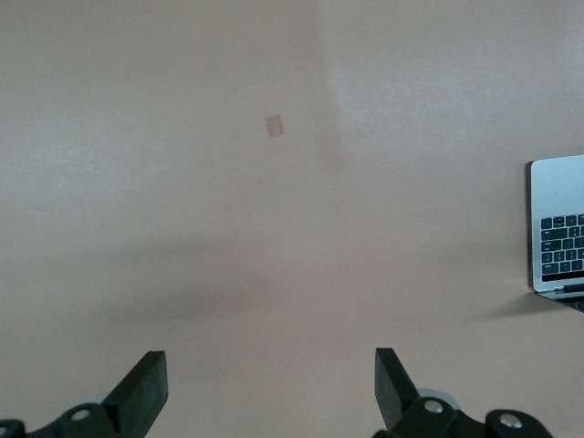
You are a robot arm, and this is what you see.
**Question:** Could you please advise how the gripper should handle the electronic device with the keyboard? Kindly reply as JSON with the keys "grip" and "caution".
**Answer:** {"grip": "Hold it gently by a flat edge of its body and keep it level", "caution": "Avoid pressing on the keys or squeezing it hard"}

**Question:** Next, the distance between the point at <46, 377> and the laptop at pixel <558, 229>. Report lengths in cm.
**Answer:** 87.5cm

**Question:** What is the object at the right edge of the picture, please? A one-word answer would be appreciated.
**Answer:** Laptop

**Question:** Please report the distance between the lens and the laptop at pixel <558, 229>. Report lengths in cm.
**Answer:** 54.9cm

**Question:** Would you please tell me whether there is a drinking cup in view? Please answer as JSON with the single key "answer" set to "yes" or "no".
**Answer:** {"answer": "no"}

**Question:** The point at <489, 345> from the point at <437, 275>, distance (cm)?
**Answer:** 15.3cm

